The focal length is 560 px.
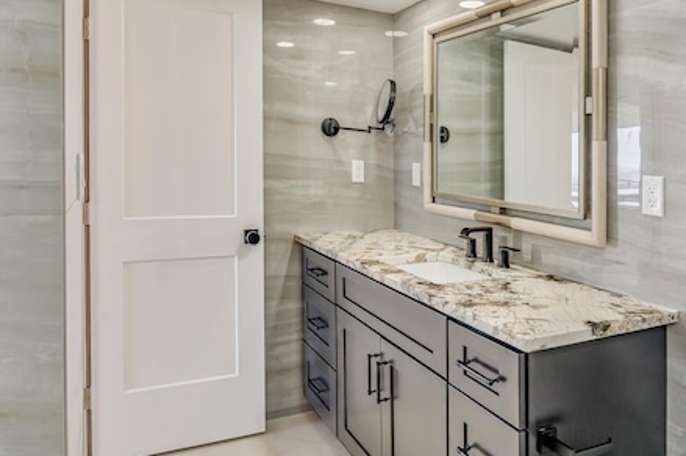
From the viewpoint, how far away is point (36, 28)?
60 cm

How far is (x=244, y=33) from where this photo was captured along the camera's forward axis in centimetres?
264

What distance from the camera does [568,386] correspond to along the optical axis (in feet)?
4.62

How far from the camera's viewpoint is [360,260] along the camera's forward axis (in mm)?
2250

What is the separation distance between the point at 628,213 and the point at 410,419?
1.00 m

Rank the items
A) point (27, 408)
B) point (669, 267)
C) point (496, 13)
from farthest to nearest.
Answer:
point (496, 13) > point (669, 267) > point (27, 408)

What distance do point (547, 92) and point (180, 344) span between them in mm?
1933

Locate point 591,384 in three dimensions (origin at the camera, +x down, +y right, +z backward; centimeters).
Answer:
(42, 66, -144)

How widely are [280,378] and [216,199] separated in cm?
101

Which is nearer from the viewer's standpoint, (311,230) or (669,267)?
(669,267)

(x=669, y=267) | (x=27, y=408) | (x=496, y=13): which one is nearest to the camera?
(x=27, y=408)

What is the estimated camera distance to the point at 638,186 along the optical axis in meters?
1.68

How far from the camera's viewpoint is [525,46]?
2.12 meters

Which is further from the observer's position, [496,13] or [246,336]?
[246,336]

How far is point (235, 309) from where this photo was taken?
8.95 ft

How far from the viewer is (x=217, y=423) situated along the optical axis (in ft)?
8.87

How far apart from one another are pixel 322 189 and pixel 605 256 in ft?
5.10

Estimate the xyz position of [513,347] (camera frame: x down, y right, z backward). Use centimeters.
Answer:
(30, 43, -137)

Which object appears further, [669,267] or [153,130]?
[153,130]

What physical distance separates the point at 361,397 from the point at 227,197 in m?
1.11

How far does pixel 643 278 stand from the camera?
65.8 inches

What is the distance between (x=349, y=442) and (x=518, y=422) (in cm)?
123

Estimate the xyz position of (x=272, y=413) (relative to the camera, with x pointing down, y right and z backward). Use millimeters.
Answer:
(958, -358, -2938)
